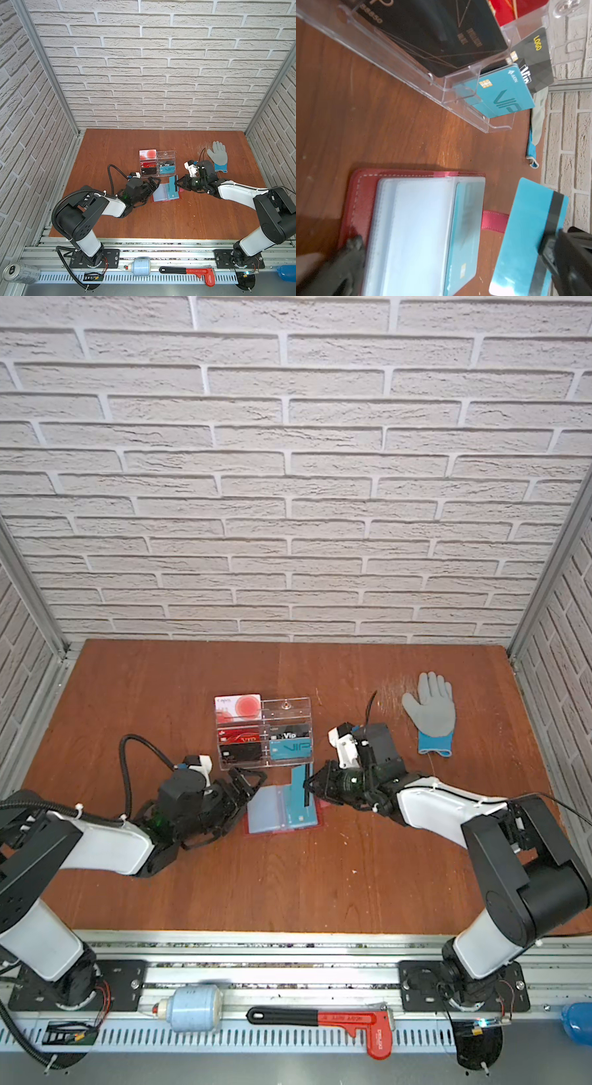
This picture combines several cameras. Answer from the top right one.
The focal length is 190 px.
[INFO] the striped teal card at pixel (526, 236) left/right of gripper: right
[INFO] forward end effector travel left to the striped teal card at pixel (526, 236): 1.8 inches
